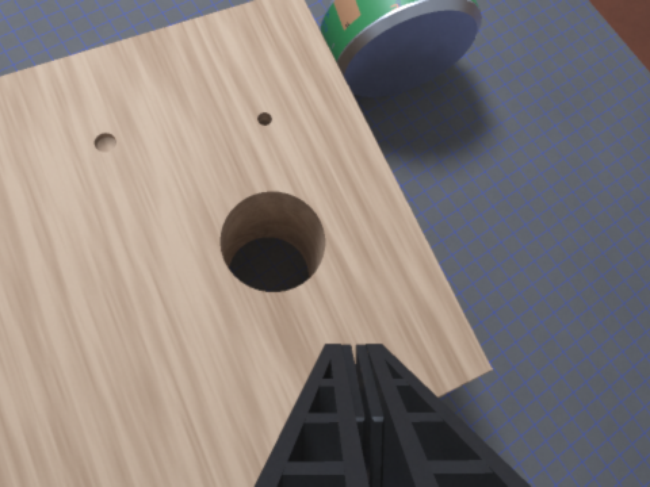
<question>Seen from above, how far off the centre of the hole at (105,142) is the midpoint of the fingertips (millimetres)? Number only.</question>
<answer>134</answer>
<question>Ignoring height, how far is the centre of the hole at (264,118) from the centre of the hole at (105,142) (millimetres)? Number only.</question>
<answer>70</answer>
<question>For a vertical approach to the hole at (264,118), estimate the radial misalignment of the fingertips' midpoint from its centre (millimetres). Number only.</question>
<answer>118</answer>
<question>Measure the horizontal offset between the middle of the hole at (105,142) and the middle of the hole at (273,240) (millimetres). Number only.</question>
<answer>84</answer>
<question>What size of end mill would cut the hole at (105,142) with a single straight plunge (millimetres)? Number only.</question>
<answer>9</answer>
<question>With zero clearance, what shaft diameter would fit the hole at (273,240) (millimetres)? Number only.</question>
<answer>45</answer>
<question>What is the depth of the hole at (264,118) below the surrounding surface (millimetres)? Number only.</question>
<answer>8</answer>
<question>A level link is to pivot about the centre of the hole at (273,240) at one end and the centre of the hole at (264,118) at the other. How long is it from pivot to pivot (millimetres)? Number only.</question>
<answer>57</answer>
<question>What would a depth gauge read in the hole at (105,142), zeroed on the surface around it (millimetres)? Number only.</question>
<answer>4</answer>
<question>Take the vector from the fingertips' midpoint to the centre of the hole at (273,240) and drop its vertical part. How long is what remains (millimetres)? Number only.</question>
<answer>61</answer>
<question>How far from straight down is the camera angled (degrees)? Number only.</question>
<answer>17</answer>
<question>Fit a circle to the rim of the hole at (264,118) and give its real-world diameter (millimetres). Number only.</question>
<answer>7</answer>
